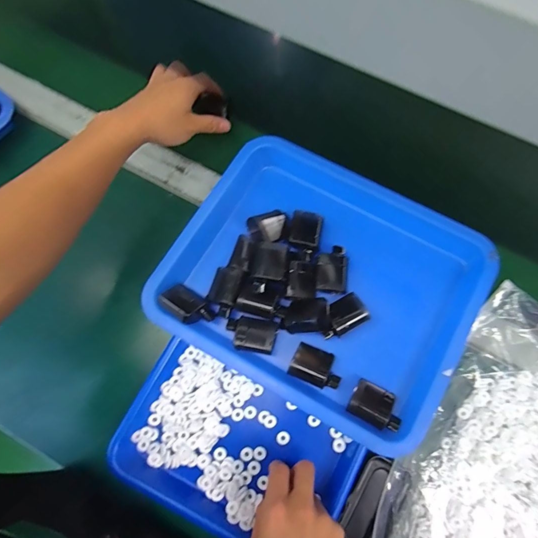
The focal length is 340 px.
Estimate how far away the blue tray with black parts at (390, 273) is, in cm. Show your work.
Opposite edges: (188, 223), (460, 360)
True size: about 35.7 cm
Size in the image = sqrt((460 - 188)^2 + (360 - 223)^2) = 305 px
Depth = focal length * true size / size in the image = 340 * 35.7 / 305 = 39.8 cm
